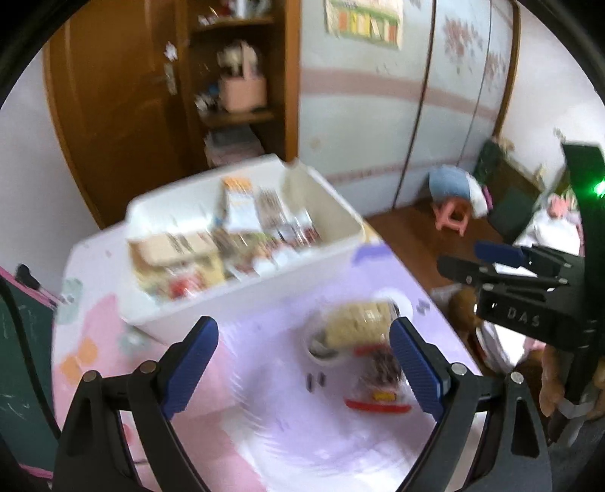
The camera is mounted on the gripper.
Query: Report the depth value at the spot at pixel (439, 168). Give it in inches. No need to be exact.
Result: 53
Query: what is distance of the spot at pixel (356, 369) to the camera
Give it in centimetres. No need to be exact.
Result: 25
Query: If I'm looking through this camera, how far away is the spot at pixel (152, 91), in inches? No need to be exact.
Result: 34
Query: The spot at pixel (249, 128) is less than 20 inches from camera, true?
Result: no
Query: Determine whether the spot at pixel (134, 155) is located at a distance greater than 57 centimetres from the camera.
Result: yes
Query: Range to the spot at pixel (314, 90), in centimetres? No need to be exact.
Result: 73
